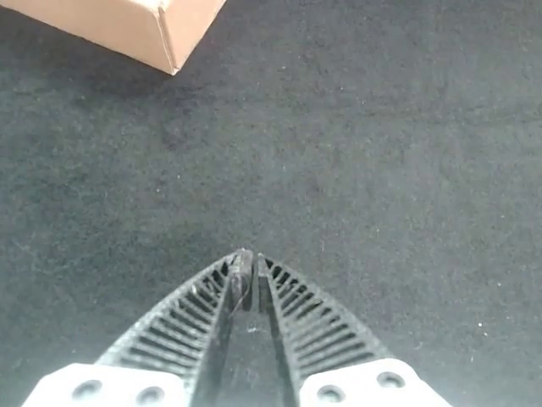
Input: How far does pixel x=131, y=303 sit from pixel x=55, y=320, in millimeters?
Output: 29
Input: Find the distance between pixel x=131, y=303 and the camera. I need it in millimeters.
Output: 153
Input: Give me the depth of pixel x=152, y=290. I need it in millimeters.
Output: 155
